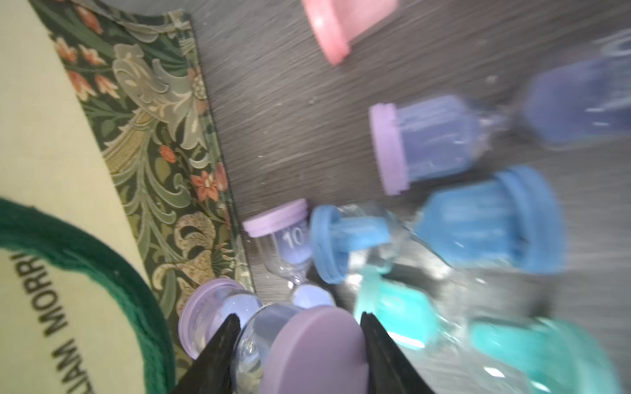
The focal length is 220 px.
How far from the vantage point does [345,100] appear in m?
0.142

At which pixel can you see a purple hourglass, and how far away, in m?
(307,344), 0.067 m

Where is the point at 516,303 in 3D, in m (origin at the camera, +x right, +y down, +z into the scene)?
(0.119, 0.056, 0.126)

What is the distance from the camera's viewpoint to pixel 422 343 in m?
0.128

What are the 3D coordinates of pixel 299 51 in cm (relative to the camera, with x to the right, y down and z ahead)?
(-0.6, -9.1, 14.8)

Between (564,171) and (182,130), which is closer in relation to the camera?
(564,171)

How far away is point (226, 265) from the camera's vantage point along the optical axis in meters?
0.189

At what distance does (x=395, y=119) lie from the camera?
0.104m

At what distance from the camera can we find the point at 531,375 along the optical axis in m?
0.107

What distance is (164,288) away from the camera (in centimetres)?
14.2

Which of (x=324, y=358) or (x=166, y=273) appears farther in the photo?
(x=166, y=273)

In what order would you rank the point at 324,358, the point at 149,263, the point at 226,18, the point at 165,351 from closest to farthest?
the point at 324,358, the point at 165,351, the point at 149,263, the point at 226,18

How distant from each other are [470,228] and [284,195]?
11.9cm

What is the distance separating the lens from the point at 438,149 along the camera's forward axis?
0.102 metres

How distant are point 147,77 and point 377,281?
0.680 feet

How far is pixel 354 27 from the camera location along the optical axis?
0.122 metres

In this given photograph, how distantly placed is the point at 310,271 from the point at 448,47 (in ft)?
0.516

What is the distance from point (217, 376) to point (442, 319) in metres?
0.139
